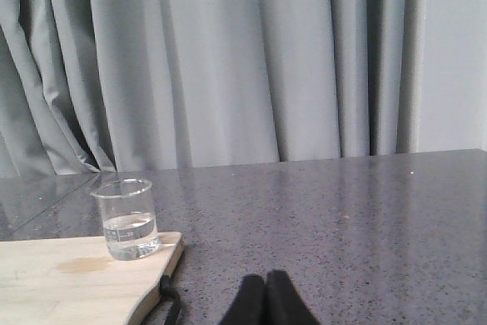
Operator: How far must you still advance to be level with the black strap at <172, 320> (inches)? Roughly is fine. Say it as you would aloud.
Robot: Five inches.
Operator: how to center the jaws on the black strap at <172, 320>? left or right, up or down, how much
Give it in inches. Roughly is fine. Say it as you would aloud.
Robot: Left: three inches; down: four inches.
